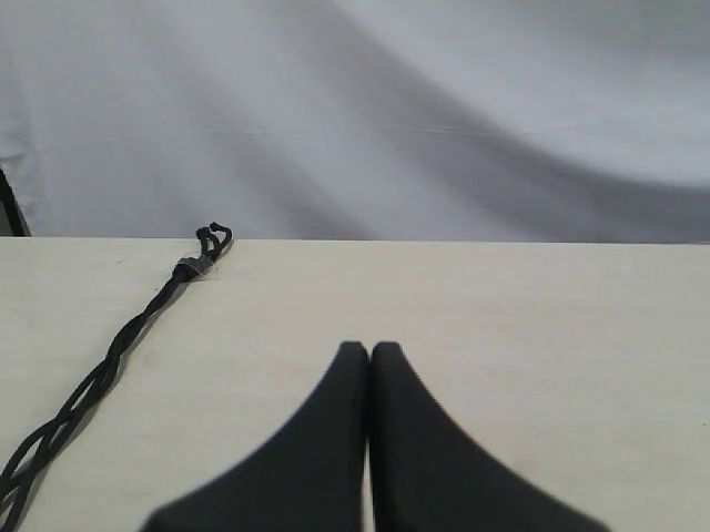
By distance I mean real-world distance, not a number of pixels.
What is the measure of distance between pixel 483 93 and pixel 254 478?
0.885m

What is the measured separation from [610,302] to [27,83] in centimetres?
102.8

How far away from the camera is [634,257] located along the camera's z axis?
2.046 ft

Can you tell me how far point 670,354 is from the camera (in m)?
0.462

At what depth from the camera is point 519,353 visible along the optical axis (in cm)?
47.4

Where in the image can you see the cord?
(112,359)

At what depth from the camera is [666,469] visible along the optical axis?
353mm

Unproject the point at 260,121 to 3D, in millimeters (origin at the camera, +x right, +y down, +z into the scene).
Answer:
(-164, -219, 963)

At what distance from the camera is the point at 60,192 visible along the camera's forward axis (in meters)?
1.094

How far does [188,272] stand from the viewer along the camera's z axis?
0.630 meters

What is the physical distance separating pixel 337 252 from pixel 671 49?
0.596 meters

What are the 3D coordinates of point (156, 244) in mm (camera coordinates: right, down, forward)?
(-268, -2, 748)

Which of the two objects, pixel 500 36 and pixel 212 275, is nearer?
pixel 212 275

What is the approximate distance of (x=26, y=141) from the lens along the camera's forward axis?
3.473 feet

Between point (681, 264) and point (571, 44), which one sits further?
point (571, 44)

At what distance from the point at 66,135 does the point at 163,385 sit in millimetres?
763

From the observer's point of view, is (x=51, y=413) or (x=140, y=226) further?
(x=140, y=226)

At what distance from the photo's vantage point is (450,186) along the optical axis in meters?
0.955
